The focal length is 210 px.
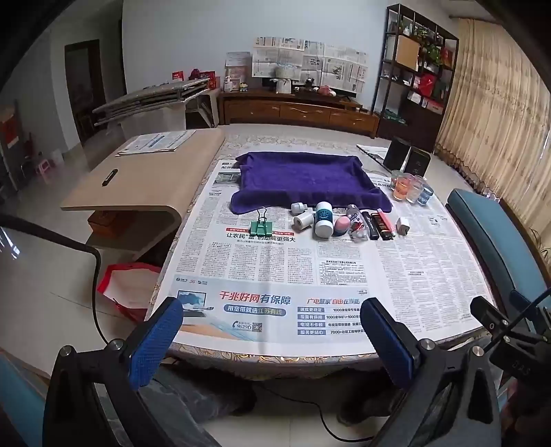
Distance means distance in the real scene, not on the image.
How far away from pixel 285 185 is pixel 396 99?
281.8 centimetres

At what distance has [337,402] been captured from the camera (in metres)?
0.51

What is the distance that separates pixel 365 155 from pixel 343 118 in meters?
1.79

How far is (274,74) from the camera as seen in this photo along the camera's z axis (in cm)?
176.7

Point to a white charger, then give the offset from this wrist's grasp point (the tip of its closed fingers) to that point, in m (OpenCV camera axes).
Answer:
(402, 226), offset (0.281, -0.063, 0.264)

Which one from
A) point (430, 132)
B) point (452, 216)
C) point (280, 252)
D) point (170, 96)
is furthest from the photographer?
point (430, 132)

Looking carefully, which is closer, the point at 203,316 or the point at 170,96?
the point at 203,316

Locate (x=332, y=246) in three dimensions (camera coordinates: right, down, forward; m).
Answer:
(0.111, 0.014, 0.381)

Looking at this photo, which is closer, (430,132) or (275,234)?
(275,234)

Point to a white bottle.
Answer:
(324, 220)

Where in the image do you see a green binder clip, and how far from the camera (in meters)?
(261, 225), 0.420 meters

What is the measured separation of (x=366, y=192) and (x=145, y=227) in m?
0.63

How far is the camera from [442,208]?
1.522 feet

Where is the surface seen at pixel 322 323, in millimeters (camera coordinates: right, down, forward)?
(73, 123, 286)

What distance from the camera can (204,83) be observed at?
4.792 feet

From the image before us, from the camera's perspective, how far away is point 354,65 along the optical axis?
1.61 meters

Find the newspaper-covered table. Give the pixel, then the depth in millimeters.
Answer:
[276, 261], 361 millimeters

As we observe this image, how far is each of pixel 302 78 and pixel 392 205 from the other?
2134mm

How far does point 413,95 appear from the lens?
1.72 metres

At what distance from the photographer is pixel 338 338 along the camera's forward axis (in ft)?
0.88

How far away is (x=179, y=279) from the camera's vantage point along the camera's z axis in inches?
13.30

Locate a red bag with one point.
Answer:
(127, 285)

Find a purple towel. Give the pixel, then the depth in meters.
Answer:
[303,179], 0.520 meters
